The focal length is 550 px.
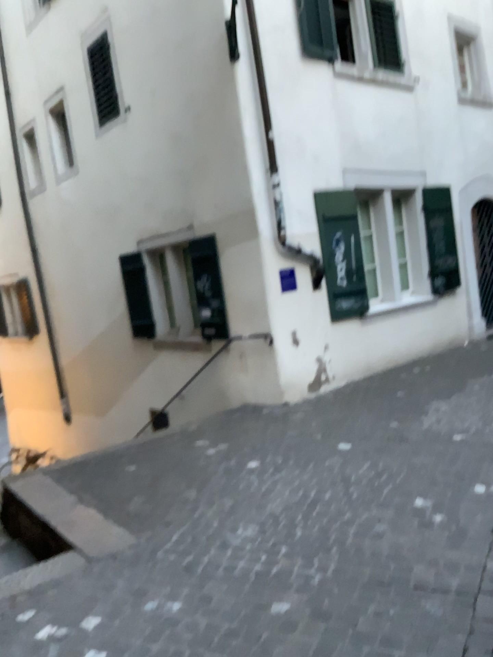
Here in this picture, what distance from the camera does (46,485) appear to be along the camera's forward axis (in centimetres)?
497

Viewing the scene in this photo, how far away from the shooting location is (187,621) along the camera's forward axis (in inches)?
101

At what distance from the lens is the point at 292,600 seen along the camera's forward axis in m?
2.65

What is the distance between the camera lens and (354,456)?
4621mm

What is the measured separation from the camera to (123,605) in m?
2.78

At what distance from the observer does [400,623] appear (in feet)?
7.87

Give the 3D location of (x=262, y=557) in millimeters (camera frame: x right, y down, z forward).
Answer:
(93, 1328, 3119)

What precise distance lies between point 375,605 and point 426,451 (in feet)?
7.33

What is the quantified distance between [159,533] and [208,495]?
62 centimetres

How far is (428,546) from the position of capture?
10.1 ft

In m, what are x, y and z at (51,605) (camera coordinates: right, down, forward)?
(-1.01, 1.48, 2.88)

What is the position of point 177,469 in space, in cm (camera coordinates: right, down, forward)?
(-60, 131, 488)

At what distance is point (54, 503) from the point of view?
4488mm

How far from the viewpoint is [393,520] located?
3.42 m
